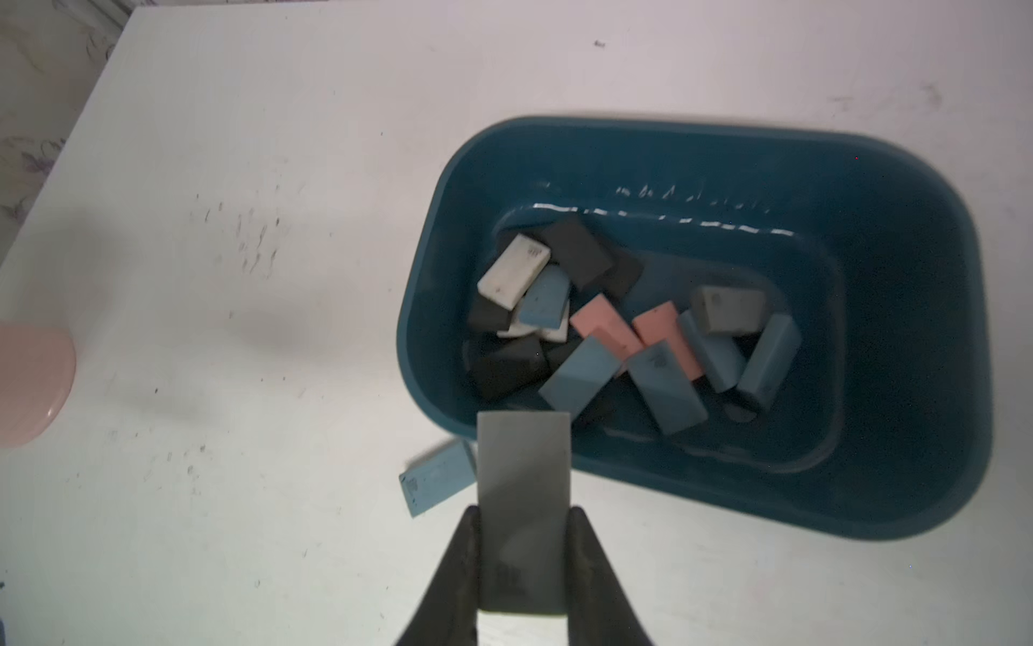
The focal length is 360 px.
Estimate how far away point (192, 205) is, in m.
0.320
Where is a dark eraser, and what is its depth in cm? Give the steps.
Position in the image: (582, 257)
Edges: (552, 224), (600, 278)
Span in pixels = sqrt((600 - 552)^2 + (278 - 224)^2) = 72 px
Actual span ≈ 4.5 cm
Depth = focal length * actual span / span in pixels = 360 * 4.5 / 72 = 22.5 cm
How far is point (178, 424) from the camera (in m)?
0.267
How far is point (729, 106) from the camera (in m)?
0.256
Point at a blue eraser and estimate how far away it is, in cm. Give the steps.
Position in the image: (776, 348)
Edges: (751, 401), (791, 318)
Span in pixels = sqrt((791 - 751)^2 + (401 - 318)^2) = 92 px
Actual span ≈ 4.6 cm
Depth = focal length * actual span / span in pixels = 360 * 4.6 / 92 = 18.0 cm
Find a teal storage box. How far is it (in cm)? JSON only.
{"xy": [819, 218], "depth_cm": 20.2}
